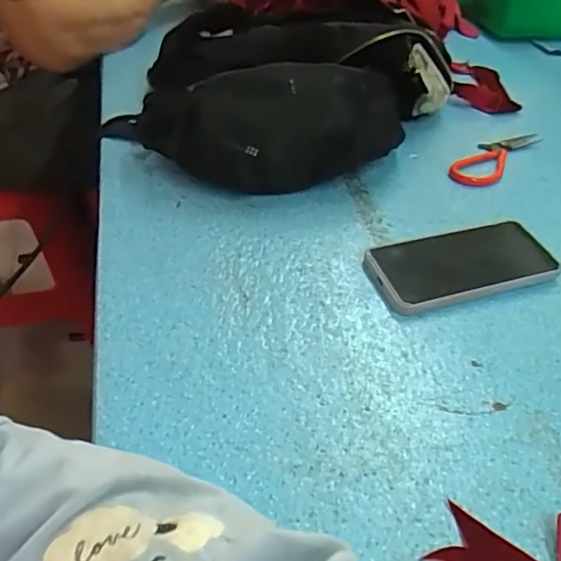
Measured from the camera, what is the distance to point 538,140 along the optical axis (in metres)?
0.658

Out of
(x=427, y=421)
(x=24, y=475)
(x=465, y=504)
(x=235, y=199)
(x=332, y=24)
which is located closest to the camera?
(x=24, y=475)

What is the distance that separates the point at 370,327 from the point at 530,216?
23.2 centimetres

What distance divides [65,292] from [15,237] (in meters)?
0.486

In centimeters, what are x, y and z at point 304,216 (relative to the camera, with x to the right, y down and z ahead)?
(2.5, -6.0, 53.4)

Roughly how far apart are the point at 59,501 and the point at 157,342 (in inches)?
6.65

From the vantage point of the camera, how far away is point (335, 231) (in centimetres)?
51.8

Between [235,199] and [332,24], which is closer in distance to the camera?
[235,199]

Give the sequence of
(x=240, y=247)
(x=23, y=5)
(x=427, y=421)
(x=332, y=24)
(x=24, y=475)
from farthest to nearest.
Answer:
(x=23, y=5), (x=332, y=24), (x=240, y=247), (x=427, y=421), (x=24, y=475)

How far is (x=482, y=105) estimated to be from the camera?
718mm

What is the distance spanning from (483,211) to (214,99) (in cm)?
27.7

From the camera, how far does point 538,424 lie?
36.8 centimetres

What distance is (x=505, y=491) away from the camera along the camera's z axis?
33.1 cm

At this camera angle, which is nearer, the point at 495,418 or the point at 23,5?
the point at 495,418

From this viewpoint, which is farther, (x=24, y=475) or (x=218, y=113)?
(x=218, y=113)

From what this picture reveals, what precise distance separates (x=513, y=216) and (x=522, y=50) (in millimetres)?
500

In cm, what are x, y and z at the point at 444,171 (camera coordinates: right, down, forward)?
(18.0, -11.9, 60.1)

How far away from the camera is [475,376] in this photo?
0.398 meters

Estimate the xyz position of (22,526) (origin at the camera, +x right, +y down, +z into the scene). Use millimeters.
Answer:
(-106, 102, 243)

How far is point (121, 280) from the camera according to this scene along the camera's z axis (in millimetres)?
458

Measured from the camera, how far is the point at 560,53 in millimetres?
880

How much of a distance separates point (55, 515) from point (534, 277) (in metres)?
0.393

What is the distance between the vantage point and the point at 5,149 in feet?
2.842
